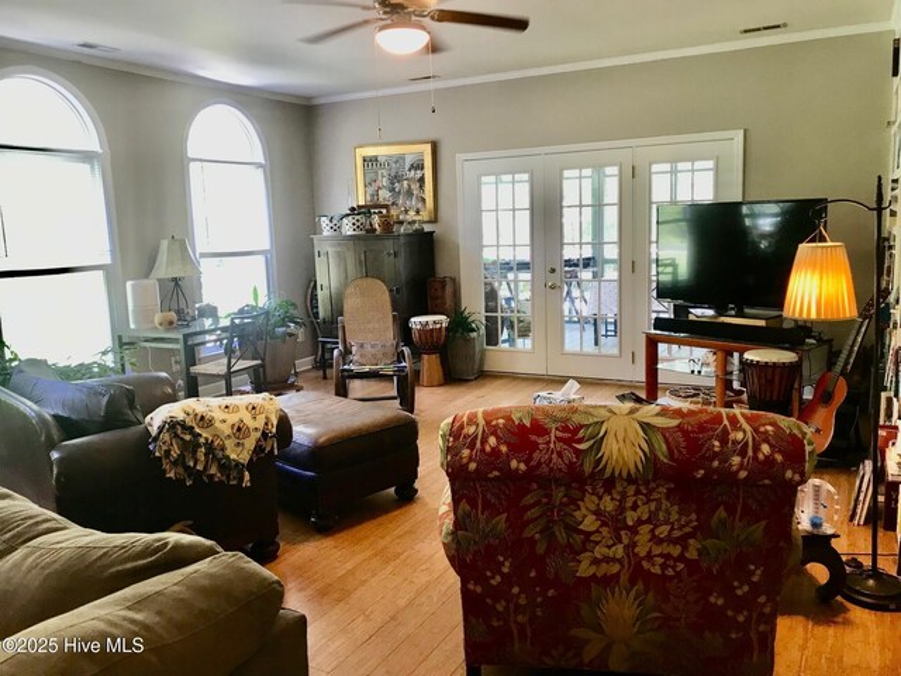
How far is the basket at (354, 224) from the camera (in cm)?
639.5
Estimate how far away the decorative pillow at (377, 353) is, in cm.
549.2
